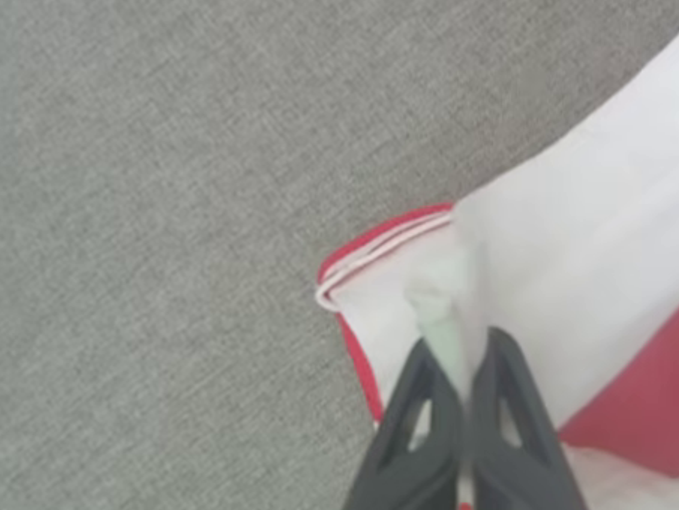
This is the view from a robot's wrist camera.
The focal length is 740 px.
Query: 0.4 metres: is the spot at (240,278) farther than that from the camera? Format: JSON
Result: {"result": false}
Query: Please tell me the depth of the spot at (231,329) as seen from the camera. I need it in m. Format: JSON
Result: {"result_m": 0.219}
Query: Please determine whether the spot at (628,482) is closer to the camera than the spot at (278,297). Format: JSON
Result: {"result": true}
Query: In this picture, how far from the camera is the spot at (144,470) (m)? Format: JSON
Result: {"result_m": 0.215}
